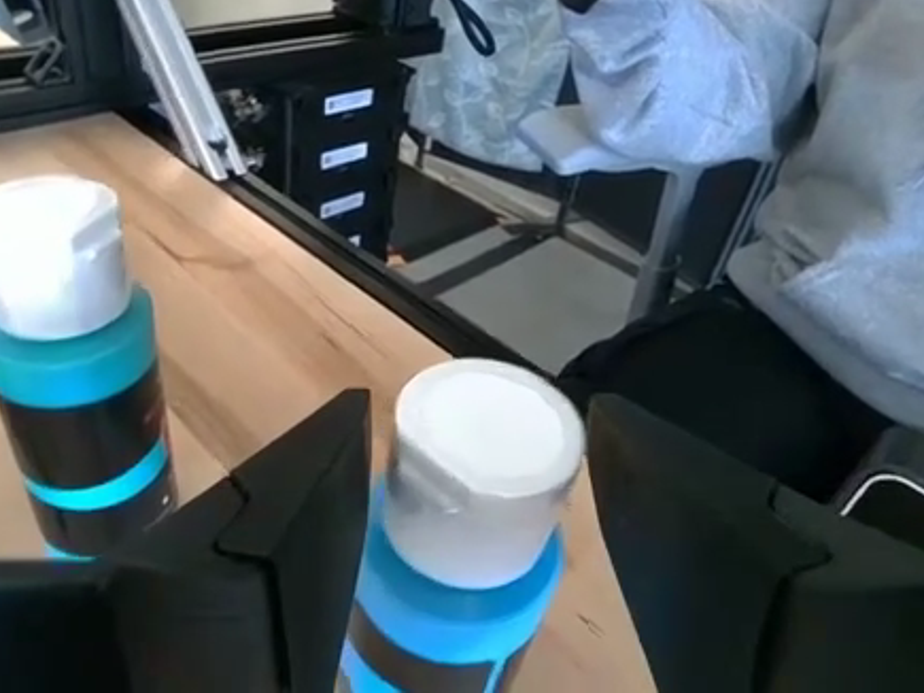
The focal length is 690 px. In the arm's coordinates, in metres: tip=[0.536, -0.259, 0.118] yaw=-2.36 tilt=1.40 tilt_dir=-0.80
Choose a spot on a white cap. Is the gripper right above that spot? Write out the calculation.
White cap: pixel (470, 492)
Where the gripper would land: (486, 435)
Gap right in the picture ~ -0.004 m
Gap up in the picture ~ -0.018 m
Picture right, in the arm's axes = (cos(yaw), sin(yaw)) = (cos(-2.36), sin(-2.36)) = (-0.710, -0.704)
Picture up, in the arm's axes = (-sin(yaw), cos(yaw)) = (0.704, -0.710)
Move = gap right * picture right + gap up * picture up = -0.004 * (-0.710, -0.704) + (-0.018) * (0.704, -0.710) = (-0.010, 0.016) m
New position = tip + move = (0.536, -0.259) + (-0.010, 0.016) = (0.526, -0.243) m
Length of the move = sqrt((-0.010)**2 + 0.016**2) = 0.019 m
Lined up (within 0.02 m)? 0.019 < 0.02, so yes
